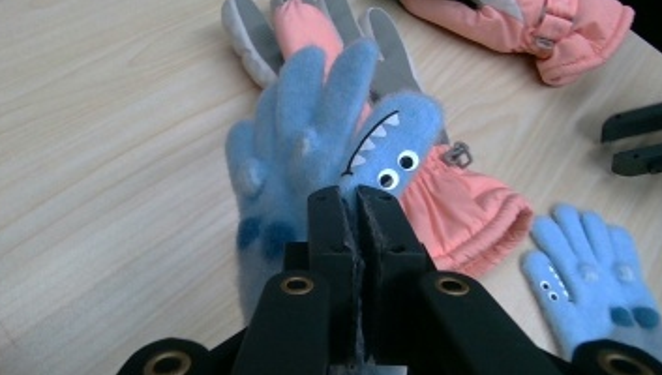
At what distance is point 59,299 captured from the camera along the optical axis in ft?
0.568

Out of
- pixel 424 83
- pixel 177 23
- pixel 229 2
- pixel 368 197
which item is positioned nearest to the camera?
pixel 368 197

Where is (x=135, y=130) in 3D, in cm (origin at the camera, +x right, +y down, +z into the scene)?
(-10.8, -3.2, 22.0)

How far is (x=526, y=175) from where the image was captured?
0.283 metres

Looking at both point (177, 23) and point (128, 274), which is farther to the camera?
point (177, 23)

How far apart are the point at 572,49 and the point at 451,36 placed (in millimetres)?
87

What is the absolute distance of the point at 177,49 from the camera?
9.97 inches

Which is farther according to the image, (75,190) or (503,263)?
(503,263)

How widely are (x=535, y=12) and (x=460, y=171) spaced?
17.0 centimetres

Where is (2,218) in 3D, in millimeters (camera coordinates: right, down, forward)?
(-153, 14, 182)

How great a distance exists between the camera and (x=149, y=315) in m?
0.180

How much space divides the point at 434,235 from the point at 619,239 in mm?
167

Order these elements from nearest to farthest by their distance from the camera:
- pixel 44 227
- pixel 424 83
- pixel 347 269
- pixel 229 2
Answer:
1. pixel 347 269
2. pixel 44 227
3. pixel 229 2
4. pixel 424 83

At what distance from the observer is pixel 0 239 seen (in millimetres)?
178

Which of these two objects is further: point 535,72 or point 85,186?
point 535,72

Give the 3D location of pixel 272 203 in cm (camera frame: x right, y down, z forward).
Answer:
(-1.9, 0.5, 12.9)

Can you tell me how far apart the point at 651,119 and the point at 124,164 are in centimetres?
34.6

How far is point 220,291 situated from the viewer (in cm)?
19.2

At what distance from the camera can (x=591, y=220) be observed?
0.271 metres

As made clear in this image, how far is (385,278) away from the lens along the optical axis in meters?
0.078

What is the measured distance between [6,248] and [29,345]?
1.82 inches

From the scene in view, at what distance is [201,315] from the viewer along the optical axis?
0.609ft

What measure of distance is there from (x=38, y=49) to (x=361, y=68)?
7.92 inches
